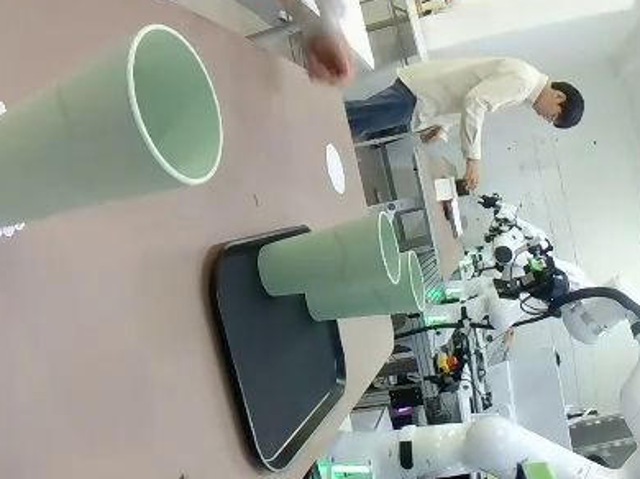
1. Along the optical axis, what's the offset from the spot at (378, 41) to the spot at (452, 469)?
-120.7 inches
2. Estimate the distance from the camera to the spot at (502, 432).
40.6 inches
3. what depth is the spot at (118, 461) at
16.5 inches
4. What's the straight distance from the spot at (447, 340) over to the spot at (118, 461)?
98.2 inches
